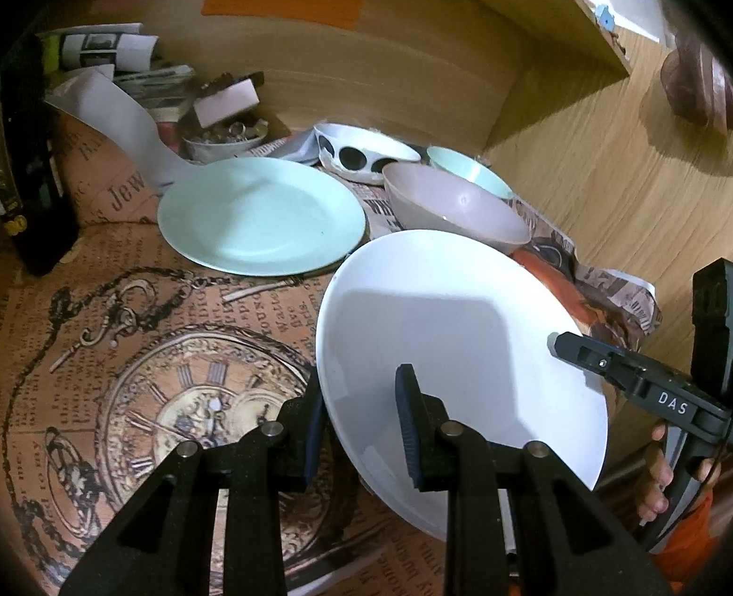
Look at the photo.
**Question:** Where in the image do you see the mint plate, and how far from the camera (in millimeters)?
**Answer:** column 262, row 217, 236 millimetres

